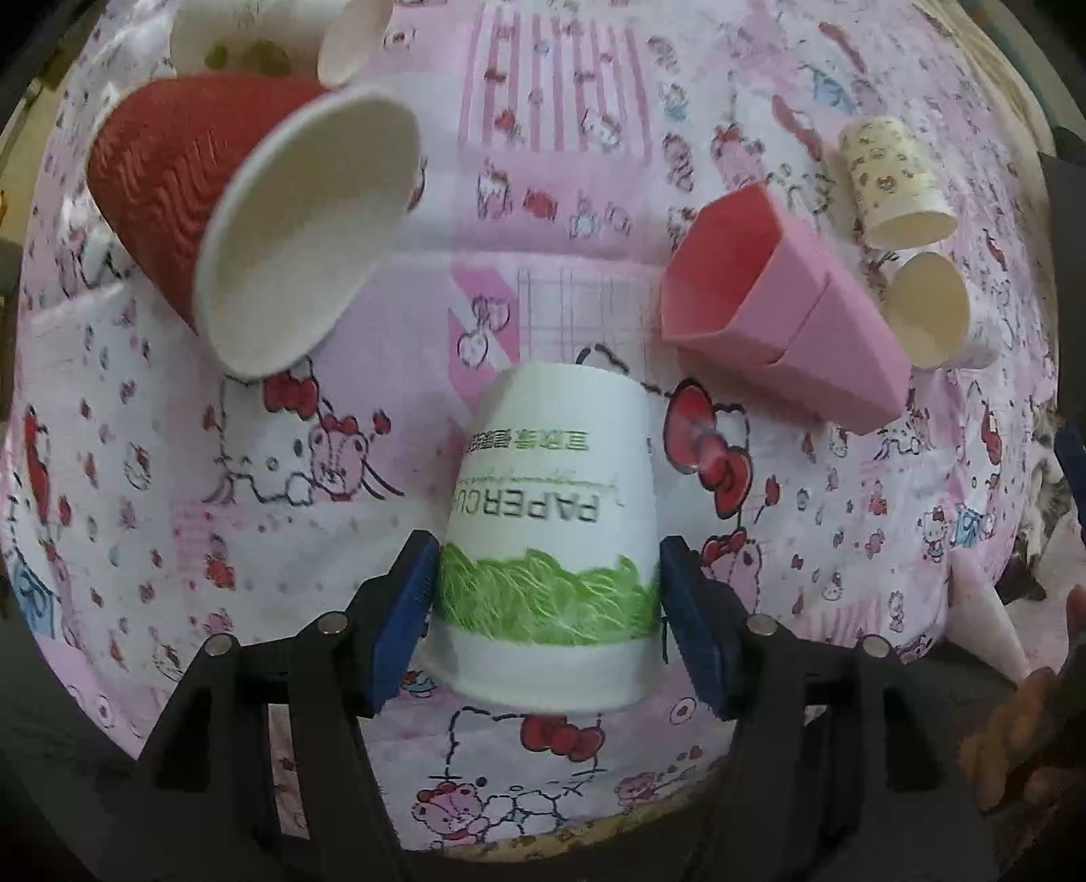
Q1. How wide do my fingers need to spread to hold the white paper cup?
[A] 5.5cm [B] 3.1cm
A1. A

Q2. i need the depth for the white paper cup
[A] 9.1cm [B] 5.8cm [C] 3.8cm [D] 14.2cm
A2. A

